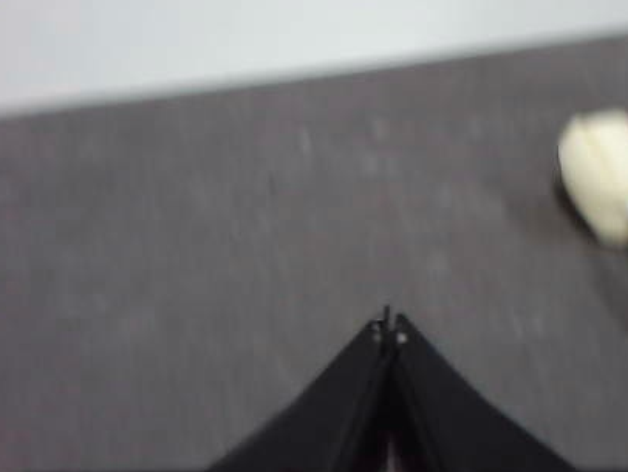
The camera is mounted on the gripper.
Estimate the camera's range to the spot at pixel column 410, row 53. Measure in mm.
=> approx. 747 millimetres
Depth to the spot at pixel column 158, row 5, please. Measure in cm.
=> approx. 71.0 centimetres
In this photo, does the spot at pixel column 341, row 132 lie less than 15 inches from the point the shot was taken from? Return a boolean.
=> false
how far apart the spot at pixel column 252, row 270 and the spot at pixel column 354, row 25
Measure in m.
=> approx. 0.399 metres
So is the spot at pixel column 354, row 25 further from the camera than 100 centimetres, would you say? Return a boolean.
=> false
